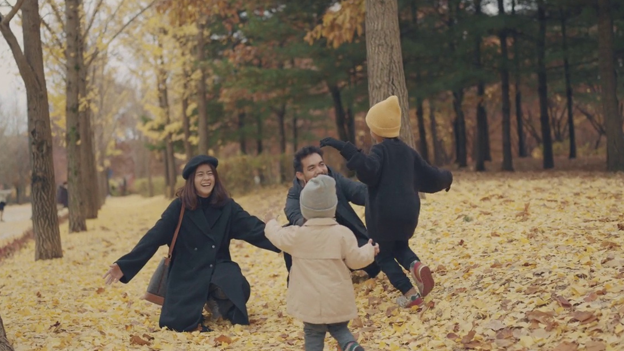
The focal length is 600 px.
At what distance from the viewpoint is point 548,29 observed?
72.7 feet

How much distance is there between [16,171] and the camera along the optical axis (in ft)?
208

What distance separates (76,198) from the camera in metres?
16.0

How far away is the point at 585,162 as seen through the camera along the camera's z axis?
75.3ft

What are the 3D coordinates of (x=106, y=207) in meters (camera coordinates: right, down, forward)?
(-10.68, 1.64, 31.29)

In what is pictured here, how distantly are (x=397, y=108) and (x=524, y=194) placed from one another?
5668 mm

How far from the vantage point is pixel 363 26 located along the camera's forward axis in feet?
56.6

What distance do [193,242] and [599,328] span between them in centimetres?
366

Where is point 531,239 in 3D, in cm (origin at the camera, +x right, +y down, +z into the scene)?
(240, 70, 665)

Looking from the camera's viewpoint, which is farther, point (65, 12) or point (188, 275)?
point (65, 12)

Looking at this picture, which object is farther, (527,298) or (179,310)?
(179,310)

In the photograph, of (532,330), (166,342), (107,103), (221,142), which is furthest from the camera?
(107,103)

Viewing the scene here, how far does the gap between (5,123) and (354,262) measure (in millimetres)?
65373

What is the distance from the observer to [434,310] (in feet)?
17.7

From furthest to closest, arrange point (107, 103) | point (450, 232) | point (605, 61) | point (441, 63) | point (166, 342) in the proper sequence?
1. point (107, 103)
2. point (441, 63)
3. point (605, 61)
4. point (450, 232)
5. point (166, 342)

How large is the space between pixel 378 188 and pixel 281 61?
17.7 meters

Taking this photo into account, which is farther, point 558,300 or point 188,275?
point 188,275

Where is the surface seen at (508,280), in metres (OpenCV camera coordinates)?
(1.75, 0.93, 5.41)

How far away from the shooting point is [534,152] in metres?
38.5

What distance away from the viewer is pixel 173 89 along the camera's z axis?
26845 millimetres

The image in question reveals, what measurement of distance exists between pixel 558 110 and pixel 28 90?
3666 centimetres

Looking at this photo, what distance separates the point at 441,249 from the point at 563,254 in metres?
1.67

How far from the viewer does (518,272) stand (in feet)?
18.1
